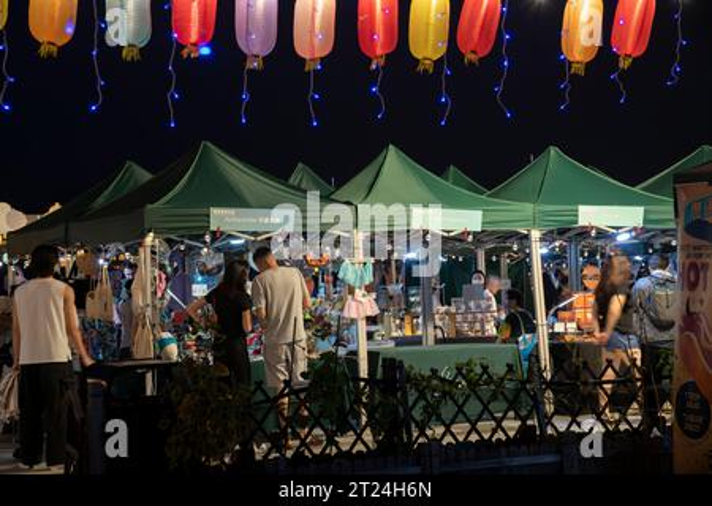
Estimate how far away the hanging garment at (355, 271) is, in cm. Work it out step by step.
Opposite edges: (337, 273), (373, 273)
Physical size ~ 34.3 cm
Size in pixels = 373 - 337 = 36 px
Focal length ~ 940 px
Distance = focal length * physical size / size in pixels = 940 * 34.3 / 36 = 895.6 cm
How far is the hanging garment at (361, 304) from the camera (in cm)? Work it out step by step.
Opposite edges: (342, 311), (379, 311)
Physical size ~ 35.5 cm
Size in pixels = 379 - 342 = 37 px
Distance = focal length * physical size / size in pixels = 940 * 35.5 / 37 = 901.9 cm
